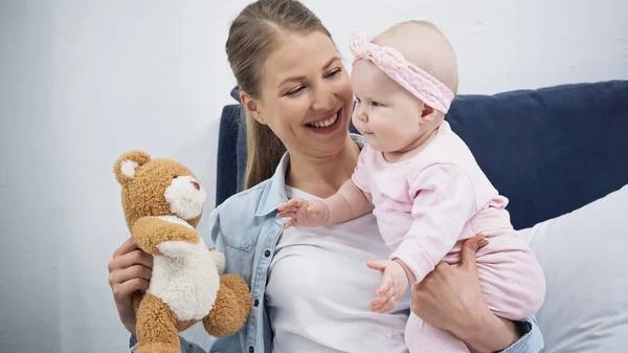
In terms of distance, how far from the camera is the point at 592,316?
3.77 feet

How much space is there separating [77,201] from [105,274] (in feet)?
0.70

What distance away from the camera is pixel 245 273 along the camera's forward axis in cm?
126

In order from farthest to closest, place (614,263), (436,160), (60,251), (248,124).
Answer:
1. (60,251)
2. (248,124)
3. (614,263)
4. (436,160)

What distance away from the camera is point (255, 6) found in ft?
4.14

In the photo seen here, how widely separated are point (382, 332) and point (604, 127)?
87 centimetres

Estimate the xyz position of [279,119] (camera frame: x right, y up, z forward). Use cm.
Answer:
(-7, 11, 120)

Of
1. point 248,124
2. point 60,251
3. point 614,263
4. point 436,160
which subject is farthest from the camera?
point 60,251

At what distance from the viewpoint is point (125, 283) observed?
1049 mm

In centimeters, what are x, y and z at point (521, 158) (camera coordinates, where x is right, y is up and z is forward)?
(51, 4, 154)

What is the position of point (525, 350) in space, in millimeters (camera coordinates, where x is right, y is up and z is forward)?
(364, -298, 1070)

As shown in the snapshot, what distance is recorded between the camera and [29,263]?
1.66 m

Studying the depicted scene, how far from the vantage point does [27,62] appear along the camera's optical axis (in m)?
1.62

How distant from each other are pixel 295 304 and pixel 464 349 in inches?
12.5

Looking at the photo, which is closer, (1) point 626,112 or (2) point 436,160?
(2) point 436,160

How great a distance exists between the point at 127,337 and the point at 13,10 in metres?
0.92

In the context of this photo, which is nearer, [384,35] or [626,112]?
[384,35]

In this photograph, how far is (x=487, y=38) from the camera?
1.83m

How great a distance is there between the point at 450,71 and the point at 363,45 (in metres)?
0.14

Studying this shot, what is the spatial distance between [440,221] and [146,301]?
492 millimetres

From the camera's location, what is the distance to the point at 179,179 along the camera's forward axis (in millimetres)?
1018

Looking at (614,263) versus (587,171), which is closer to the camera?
(614,263)

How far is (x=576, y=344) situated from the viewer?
3.80ft
